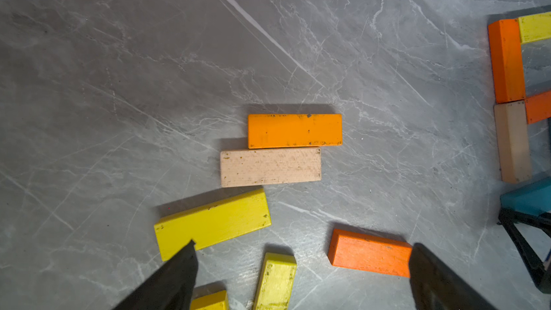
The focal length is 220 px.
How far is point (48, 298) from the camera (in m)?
0.17
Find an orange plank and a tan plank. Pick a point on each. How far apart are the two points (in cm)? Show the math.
Orange plank: at (506, 61), depth ~ 25.6 cm
Tan plank: at (513, 140), depth ~ 25.8 cm
Difference across the image ~ 8.7 cm
Depth difference = 25.8 - 25.6 = 0.2 cm
Distance = sqrt(difference across the image**2 + depth difference**2) = sqrt(8.7**2 + 0.2**2) = 8.7 cm
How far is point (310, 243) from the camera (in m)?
0.22
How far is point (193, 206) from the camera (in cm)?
19.5
